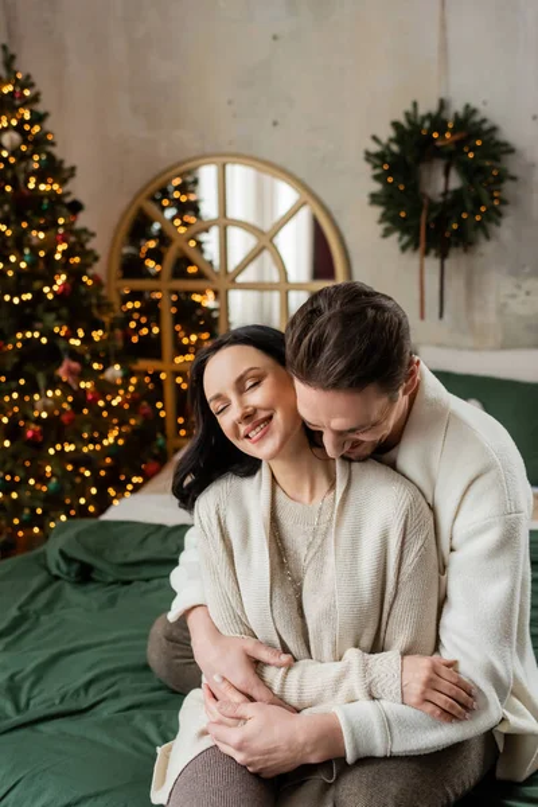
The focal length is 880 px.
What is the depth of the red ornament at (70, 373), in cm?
318.2
